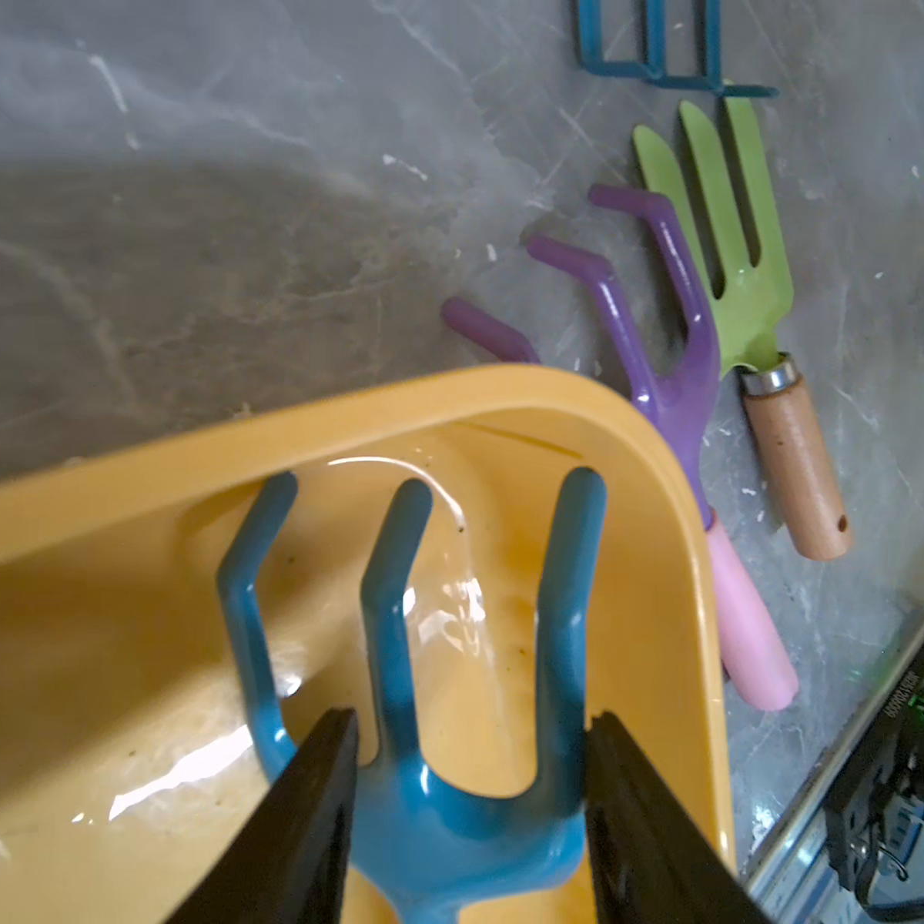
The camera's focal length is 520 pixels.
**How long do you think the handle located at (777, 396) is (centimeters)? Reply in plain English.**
Measured along its longest side, the handle located at (777, 396) is about 8.8 centimeters.

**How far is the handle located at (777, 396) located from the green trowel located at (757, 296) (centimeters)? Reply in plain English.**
The direct distance between the handle located at (777, 396) and the green trowel located at (757, 296) works out to 3.9 centimeters.

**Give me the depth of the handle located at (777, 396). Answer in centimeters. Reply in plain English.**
Measured from the camera, the handle located at (777, 396) is 20.8 centimeters away.

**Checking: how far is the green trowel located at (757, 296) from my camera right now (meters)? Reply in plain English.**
The green trowel located at (757, 296) has a depth from the camera of 0.209 meters.

